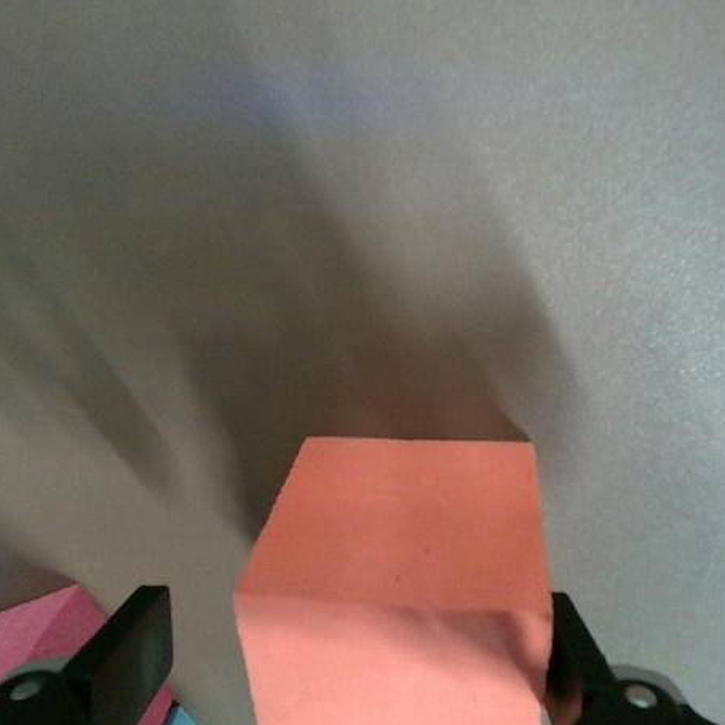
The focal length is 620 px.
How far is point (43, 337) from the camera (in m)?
0.165
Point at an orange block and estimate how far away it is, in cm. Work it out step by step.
Position in the image: (393, 594)
Edge pixels: (235, 602), (550, 602)
Span in the image = 550 - 235 = 315 px
Physical span ≈ 5.9 cm
Distance from the camera = focal length * physical span / span in the image = 620 * 5.9 / 315 = 11.6 cm
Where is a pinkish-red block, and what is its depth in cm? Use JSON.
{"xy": [48, 626], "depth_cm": 19.3}
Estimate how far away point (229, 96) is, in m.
0.133
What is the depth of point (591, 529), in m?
0.172
